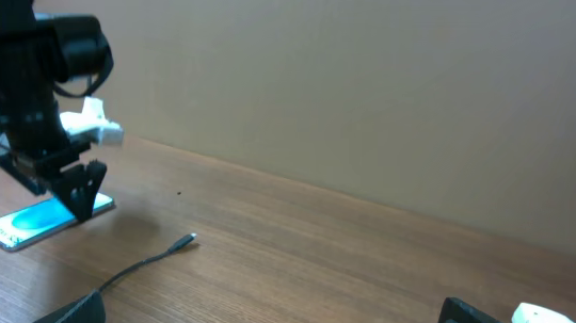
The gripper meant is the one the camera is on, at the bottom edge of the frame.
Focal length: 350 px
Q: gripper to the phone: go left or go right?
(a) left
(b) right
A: a
